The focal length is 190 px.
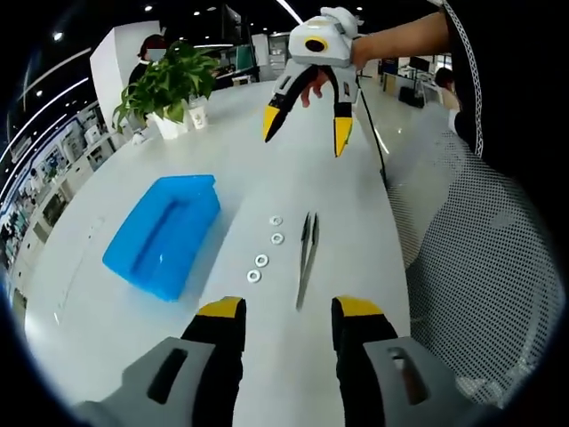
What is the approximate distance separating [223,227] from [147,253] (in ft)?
0.419

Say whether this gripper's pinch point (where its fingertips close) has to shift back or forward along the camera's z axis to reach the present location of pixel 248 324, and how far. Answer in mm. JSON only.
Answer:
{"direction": "forward", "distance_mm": 38}

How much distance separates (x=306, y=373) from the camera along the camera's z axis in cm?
11.8

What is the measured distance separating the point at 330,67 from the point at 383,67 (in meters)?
5.895

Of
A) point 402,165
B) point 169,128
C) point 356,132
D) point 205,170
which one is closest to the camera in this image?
point 402,165

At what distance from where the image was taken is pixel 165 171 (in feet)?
1.222

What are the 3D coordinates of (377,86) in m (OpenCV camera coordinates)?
(2.630, -3.756, 4.097)

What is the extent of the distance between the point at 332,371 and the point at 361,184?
0.834ft

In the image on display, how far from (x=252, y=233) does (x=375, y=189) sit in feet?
0.633

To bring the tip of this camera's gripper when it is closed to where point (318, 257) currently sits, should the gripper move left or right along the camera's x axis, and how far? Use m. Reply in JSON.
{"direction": "right", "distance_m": 0.030}

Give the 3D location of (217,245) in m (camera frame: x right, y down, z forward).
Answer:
(-0.087, 0.038, 0.220)

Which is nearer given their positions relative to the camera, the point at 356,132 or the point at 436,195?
the point at 436,195

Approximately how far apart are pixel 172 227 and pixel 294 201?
18.7 cm

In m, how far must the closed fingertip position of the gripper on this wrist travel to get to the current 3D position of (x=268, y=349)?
0.068

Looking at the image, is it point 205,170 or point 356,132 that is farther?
point 356,132

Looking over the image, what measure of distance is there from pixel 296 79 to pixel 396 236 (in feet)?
0.767

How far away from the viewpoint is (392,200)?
269 mm

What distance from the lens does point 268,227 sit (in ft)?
0.767

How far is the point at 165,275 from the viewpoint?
0.152 meters

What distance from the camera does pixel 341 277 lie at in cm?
17.9

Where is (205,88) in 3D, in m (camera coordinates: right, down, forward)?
(-0.272, -0.419, 0.476)

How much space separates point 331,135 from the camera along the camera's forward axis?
1.328 feet

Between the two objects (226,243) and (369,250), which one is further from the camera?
(226,243)

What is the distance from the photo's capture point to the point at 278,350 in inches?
5.32

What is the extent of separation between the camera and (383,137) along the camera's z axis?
6.788 feet

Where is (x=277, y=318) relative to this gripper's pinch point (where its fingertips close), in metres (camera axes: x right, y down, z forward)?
(-0.013, 0.038, 0.041)

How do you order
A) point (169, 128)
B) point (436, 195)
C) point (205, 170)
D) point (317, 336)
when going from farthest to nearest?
point (169, 128), point (205, 170), point (436, 195), point (317, 336)
